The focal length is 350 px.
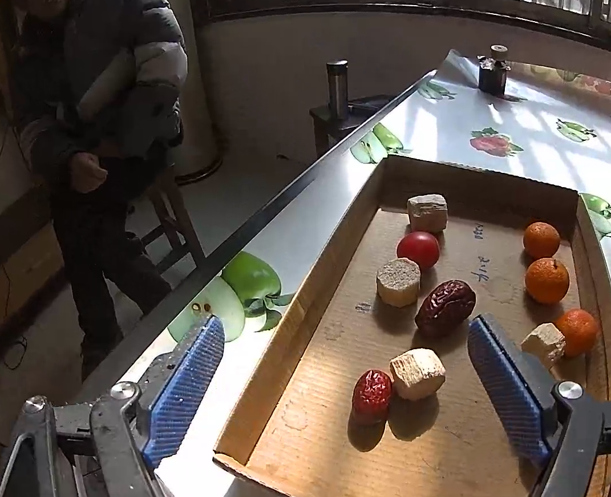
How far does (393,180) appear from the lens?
0.333 meters

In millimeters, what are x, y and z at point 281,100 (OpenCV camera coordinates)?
(-135, -747, 1677)

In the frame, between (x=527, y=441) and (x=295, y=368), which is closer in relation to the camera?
(x=527, y=441)

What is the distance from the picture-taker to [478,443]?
15.7 centimetres

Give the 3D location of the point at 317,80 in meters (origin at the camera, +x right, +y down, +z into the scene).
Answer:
(0.042, -0.775, 1.498)

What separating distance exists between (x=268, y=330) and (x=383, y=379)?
3.56 inches

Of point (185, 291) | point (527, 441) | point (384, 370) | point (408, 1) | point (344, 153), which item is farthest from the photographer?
point (408, 1)

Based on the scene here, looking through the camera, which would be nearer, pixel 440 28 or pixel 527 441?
pixel 527 441

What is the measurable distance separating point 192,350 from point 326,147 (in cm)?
125.7

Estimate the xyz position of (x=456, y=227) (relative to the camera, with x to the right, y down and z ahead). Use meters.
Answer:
(0.133, -0.017, 0.290)

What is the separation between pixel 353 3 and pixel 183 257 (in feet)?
4.369

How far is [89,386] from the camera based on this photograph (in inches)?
8.02

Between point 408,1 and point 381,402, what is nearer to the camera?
point 381,402

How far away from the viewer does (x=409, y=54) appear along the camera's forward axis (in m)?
1.194

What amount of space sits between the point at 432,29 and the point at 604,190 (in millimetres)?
1093

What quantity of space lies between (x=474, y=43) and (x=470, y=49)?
0.029 metres

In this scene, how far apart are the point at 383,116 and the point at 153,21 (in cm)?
67.8

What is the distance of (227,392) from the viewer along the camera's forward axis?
203 mm

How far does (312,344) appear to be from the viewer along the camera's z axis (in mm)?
227

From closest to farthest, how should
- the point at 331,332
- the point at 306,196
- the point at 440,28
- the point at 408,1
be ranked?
the point at 331,332
the point at 306,196
the point at 440,28
the point at 408,1

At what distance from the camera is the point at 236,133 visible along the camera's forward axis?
1995 millimetres

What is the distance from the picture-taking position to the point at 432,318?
0.665 feet

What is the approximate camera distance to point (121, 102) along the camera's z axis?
30.19 inches
